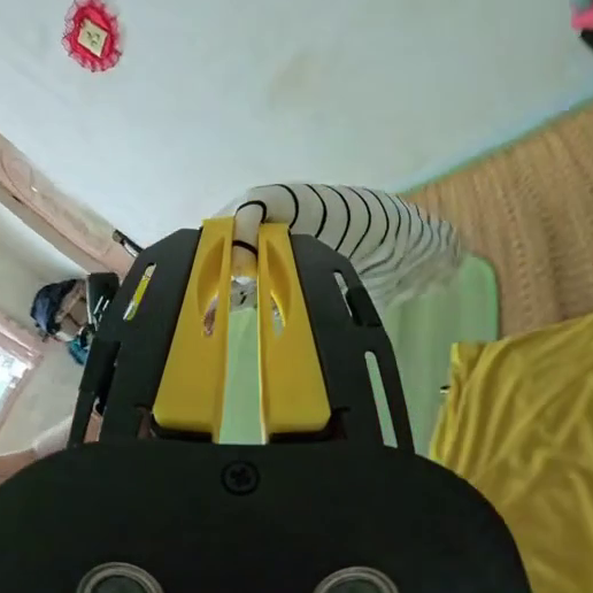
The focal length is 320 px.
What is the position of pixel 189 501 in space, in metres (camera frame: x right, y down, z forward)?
(-0.016, 0.035, 0.048)

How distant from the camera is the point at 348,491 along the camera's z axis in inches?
2.09

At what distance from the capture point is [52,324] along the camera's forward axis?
2.77 m

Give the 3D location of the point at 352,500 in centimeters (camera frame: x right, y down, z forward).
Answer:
(1.1, 3.6, 5.2)

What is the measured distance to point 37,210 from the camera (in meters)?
2.31

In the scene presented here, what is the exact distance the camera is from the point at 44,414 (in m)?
3.21

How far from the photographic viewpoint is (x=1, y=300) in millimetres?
2970

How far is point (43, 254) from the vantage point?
111.75 inches

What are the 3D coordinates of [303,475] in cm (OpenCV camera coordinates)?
(0.2, 3.2, 5.4)

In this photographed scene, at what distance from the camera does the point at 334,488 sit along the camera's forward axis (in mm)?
53

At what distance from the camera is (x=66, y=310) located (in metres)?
2.82

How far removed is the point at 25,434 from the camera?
2.99 m
